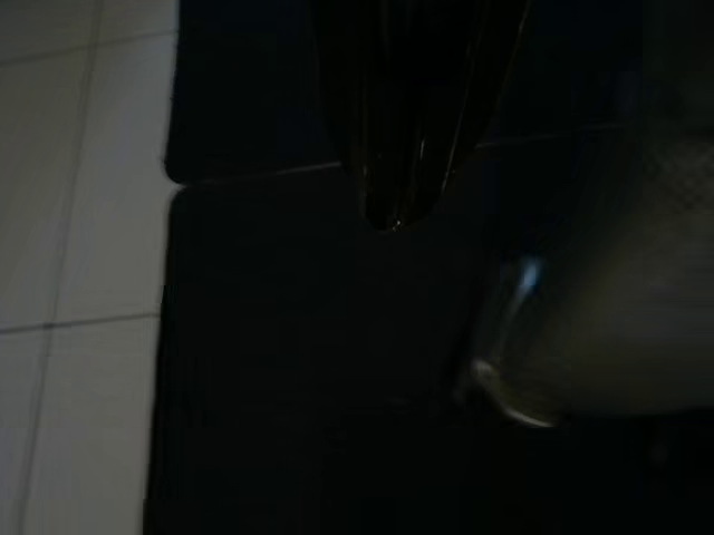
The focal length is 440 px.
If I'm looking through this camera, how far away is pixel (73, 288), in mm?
711 mm.
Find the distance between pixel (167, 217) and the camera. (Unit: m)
0.720 m.
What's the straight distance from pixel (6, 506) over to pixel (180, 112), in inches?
26.1 in.
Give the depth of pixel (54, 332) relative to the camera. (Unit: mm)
684 mm.
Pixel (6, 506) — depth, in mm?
611 mm.
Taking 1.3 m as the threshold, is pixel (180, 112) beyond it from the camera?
No.
